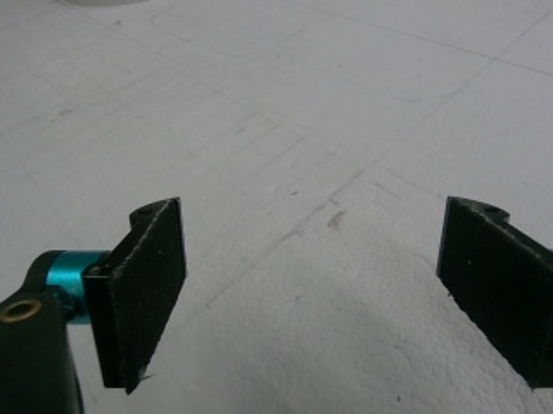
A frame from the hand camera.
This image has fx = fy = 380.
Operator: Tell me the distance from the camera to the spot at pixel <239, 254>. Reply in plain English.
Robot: It's 15.6 centimeters away.
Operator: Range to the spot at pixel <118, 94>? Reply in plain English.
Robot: The camera is 25.9 centimeters from the spot at pixel <118, 94>.
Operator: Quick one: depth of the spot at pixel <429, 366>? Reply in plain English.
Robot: Roughly 11.9 centimeters.
